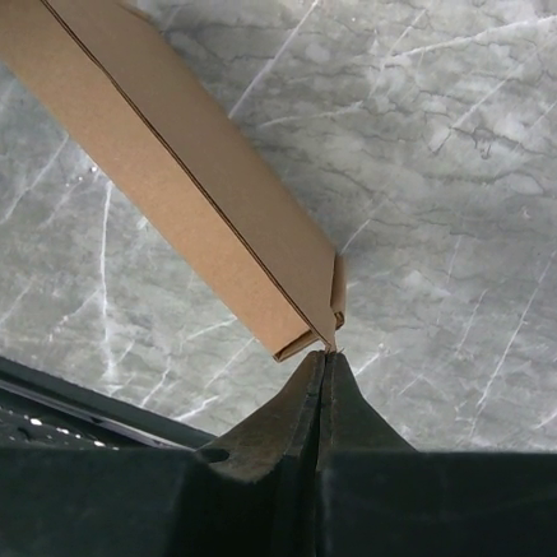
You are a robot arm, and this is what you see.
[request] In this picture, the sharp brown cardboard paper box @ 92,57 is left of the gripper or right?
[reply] Pretty sure it's left.
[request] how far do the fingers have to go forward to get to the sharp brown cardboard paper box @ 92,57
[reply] Around 0.056 m to go.
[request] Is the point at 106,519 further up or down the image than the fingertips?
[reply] In the image, the point at 106,519 appears further down.
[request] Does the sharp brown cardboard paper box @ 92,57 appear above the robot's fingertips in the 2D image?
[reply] Yes.
